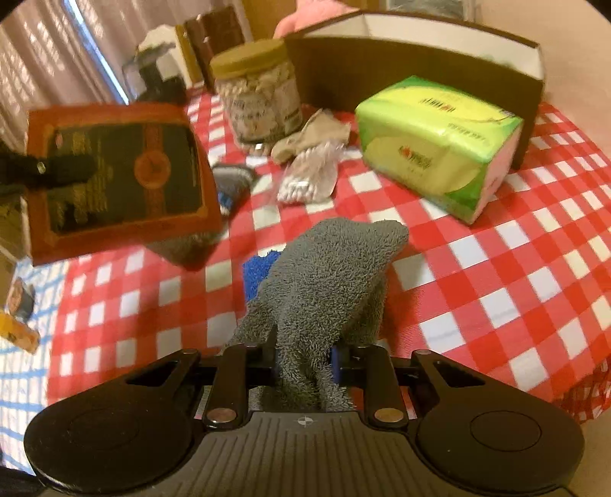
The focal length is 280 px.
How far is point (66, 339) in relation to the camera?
251mm

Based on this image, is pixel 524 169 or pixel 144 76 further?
pixel 144 76

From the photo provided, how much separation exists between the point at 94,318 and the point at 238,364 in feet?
0.94

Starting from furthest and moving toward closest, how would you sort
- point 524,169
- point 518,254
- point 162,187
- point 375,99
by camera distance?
1. point 524,169
2. point 375,99
3. point 518,254
4. point 162,187

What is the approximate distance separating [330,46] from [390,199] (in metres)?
0.21

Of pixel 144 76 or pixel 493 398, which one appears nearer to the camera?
pixel 493 398

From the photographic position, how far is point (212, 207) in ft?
0.70

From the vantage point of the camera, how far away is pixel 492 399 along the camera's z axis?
55 millimetres

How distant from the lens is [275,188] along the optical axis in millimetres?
309

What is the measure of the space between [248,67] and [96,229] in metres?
0.23

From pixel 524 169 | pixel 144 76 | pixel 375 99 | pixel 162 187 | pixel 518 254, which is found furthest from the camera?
pixel 144 76

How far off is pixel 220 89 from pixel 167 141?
6.24 inches

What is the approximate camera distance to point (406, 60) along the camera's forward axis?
23.8 centimetres

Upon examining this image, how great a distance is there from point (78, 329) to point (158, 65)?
0.54 metres

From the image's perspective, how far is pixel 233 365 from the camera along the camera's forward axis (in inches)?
3.10

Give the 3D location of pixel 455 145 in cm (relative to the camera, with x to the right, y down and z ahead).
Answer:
(11.1, -8.8, 17.7)

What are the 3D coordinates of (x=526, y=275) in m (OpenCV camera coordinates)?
(0.188, 0.009, 0.188)

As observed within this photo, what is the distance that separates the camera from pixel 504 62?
0.963 feet

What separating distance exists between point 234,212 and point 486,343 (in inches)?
10.63

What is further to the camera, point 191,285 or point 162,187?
point 191,285

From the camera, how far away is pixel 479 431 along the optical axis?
4.6cm

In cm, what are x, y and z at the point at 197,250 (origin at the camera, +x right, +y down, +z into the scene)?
(-10.7, -1.5, 27.3)

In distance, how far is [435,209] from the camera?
245 mm
